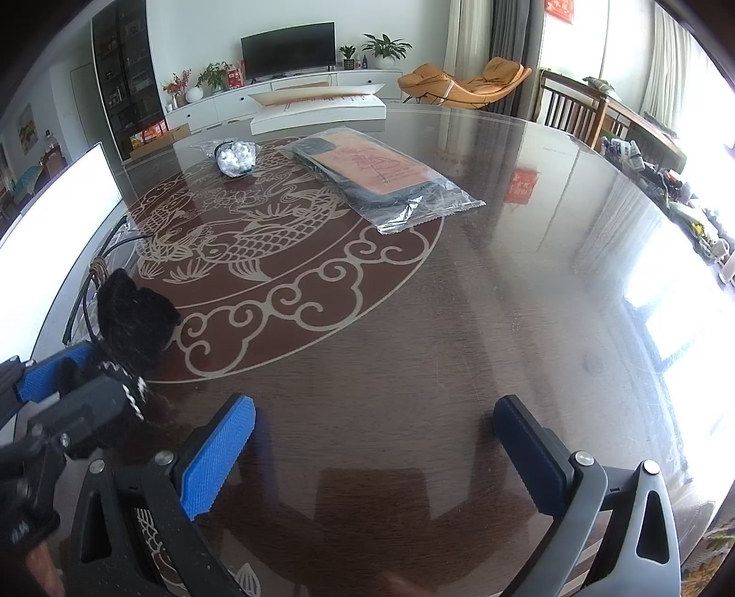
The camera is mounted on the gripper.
Query: Could you tell me how far apart the spot at pixel (x=481, y=223) and the spot at pixel (x=312, y=279) really are (millimetres)?
Result: 131 mm
Query: Please tell me the depth of the spot at pixel (x=312, y=279) as seen from the camera. [millimetres]
Result: 159 mm
Query: Which is closer to where the photo was taken from, the spot at pixel (x=438, y=528) or the spot at pixel (x=481, y=223)?
Result: The spot at pixel (x=438, y=528)
Query: Check whether the spot at pixel (x=381, y=103) lies at a greater depth than the spot at pixel (x=477, y=392).
Result: Yep
